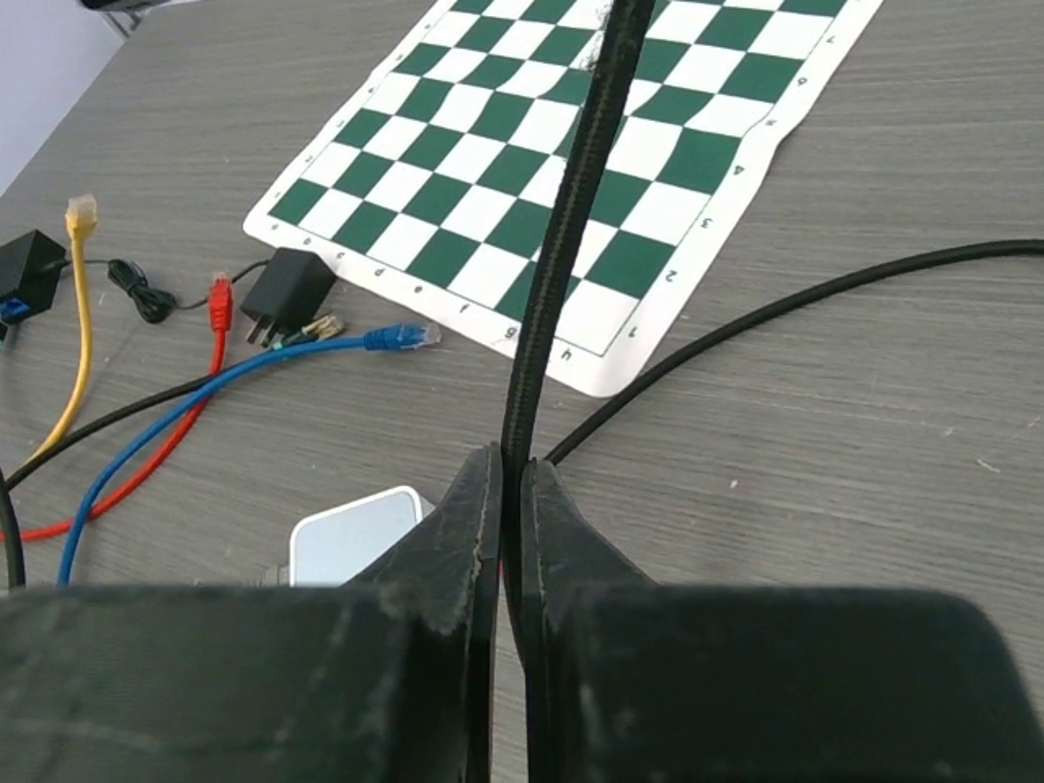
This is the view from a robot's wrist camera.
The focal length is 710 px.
- Horizontal centring check: should the black adapter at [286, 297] move left or right, with the camera held still?
A. right
B. left
- A. right
- Would the black adapter be too wide to fit between fingers spread 0.03 metres apart?
A. Yes
B. No
- A. Yes
- What camera-frame translation would place the checkerboard at [415, 194] exactly where the black adapter at [286, 297] is (left/right, up/down, forward/back)?
A. right 0.070 metres, down 0.073 metres, back 0.041 metres
B. left 0.070 metres, up 0.073 metres, back 0.041 metres
C. left 0.070 metres, down 0.073 metres, back 0.041 metres
D. right 0.070 metres, up 0.073 metres, back 0.041 metres
- C. left 0.070 metres, down 0.073 metres, back 0.041 metres
